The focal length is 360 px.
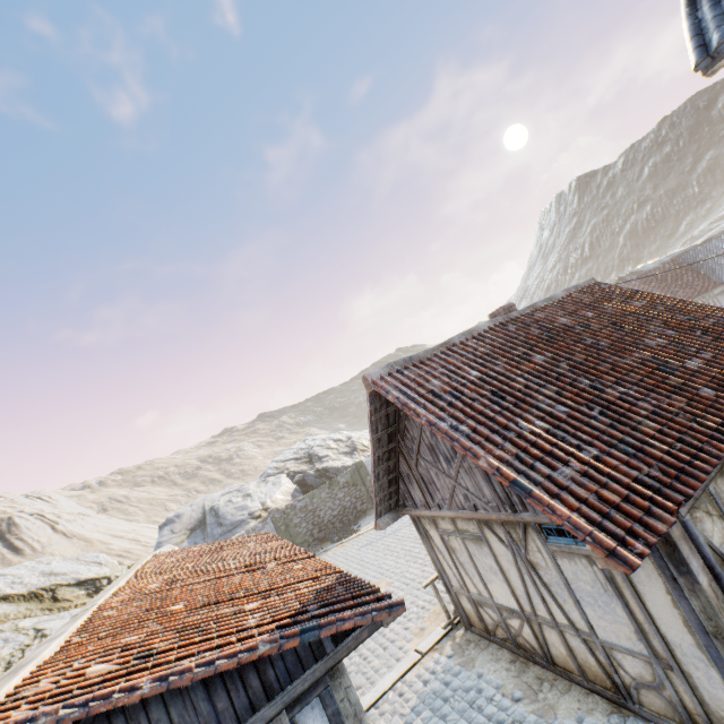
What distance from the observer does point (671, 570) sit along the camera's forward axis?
13.1 ft

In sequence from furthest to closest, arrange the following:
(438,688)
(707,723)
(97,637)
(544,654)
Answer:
(438,688) → (544,654) → (97,637) → (707,723)

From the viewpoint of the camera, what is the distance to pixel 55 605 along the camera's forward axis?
15.5 m

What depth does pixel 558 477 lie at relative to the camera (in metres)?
4.30

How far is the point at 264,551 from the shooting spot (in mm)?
10133

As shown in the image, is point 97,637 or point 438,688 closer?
point 97,637

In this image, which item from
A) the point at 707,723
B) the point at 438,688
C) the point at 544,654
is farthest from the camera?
the point at 438,688

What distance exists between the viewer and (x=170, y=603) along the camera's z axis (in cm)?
619

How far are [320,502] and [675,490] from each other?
2172cm

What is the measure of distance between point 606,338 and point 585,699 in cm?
608

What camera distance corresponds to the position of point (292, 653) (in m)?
4.09

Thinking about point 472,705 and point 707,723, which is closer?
point 707,723

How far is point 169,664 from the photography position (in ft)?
12.6

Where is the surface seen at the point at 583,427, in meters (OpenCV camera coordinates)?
(3.07, 0.90, 5.02)

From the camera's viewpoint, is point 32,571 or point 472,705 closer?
point 472,705

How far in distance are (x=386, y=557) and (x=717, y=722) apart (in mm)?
12032

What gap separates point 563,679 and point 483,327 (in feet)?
21.0

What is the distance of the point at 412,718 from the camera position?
6.82 m

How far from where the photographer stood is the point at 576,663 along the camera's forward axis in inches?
226

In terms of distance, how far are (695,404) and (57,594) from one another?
76.1 feet

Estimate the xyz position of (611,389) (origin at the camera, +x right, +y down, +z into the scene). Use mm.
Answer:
(3981, 442, 5777)

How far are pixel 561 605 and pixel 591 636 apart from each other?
0.47 meters

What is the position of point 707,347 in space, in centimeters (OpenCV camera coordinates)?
(638, -26, 669)
